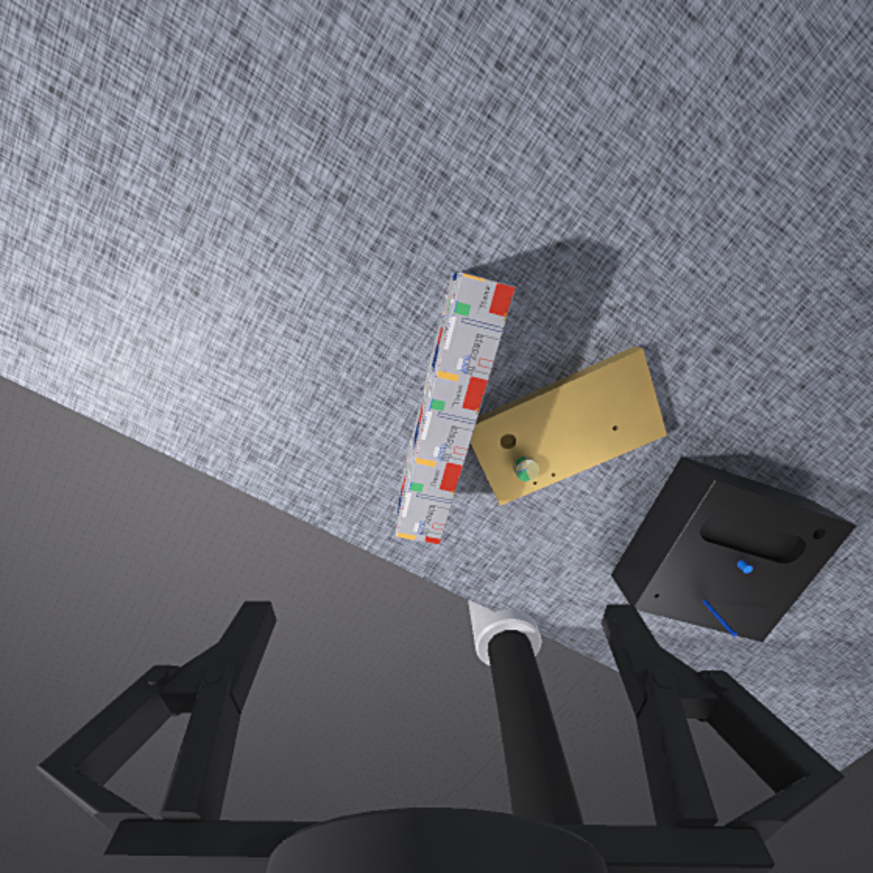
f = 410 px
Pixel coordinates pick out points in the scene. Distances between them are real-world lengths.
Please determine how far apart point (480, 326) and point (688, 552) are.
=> 357 millimeters.
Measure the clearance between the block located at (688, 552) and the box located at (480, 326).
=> 260 millimeters.
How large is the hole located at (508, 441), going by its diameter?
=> 18 millimeters.
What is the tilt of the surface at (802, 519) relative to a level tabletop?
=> 0°.
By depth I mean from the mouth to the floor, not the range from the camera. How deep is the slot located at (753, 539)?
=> 11 millimeters.
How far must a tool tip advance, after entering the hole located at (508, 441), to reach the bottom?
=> 12 millimeters.
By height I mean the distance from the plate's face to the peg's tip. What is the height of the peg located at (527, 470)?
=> 12 millimeters.
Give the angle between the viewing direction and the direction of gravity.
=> 21°.
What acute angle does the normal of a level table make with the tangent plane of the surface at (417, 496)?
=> 89°.
